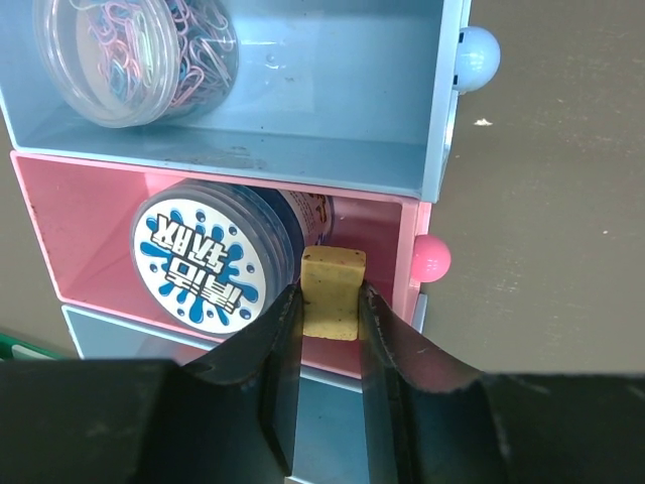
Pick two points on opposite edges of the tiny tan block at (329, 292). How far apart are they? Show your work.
Actual span ~ 3.3 cm
Edge pixels: (325, 337), (335, 247)
Span in pixels = sqrt((335 - 325)**2 + (337 - 247)**2) = 91 px
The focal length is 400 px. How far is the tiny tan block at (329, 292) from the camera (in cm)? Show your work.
Distance = focal length * actual span / span in pixels = 400 * 3.3 / 91 = 14.5 cm
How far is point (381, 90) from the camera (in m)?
0.170
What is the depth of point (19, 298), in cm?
33.6
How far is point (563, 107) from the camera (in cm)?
15.3
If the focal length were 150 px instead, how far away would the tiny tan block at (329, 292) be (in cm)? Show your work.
Distance = focal length * actual span / span in pixels = 150 * 3.3 / 91 = 5.4 cm
